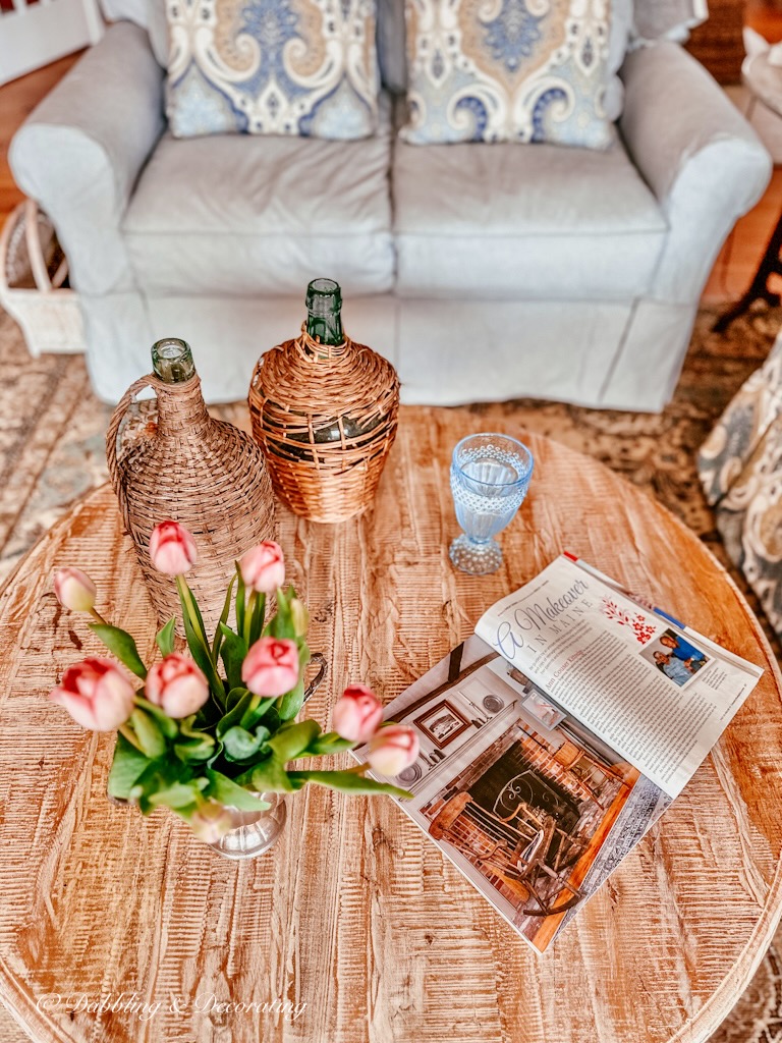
Of the magazine page @ (517, 790) and the sofa seat cushion @ (523, 223), which sits deeper in the scene?

the sofa seat cushion

Which object has the greater depth, the spot at (644, 44) or the woven rattan basket bottle @ (187, 481)?

the spot at (644, 44)

From this vantage point, how far off is the open magazine @ (562, 739), in metres?

roughly 1.15 m

Which object, the spot at (398, 550) or the spot at (683, 397), has more distance to the camera?

the spot at (683, 397)

Camera distance of the spot at (214, 555), in metres?

roughly 1.15 m

how far between the magazine page @ (517, 790) and the woven rattan basket bottle @ (187, 481)
Answer in metres.

roughly 0.47 m

